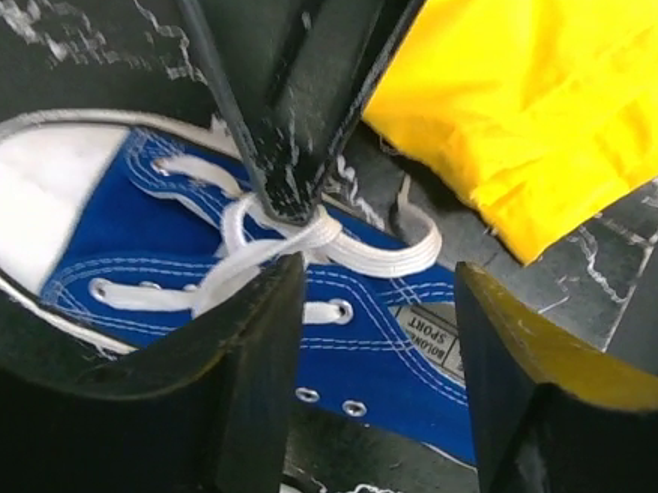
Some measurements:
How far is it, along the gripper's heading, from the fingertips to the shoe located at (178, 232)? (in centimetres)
4.6 cm along the approach axis.
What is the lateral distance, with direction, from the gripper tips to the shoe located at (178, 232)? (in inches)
3.0 in to the left, roughly.
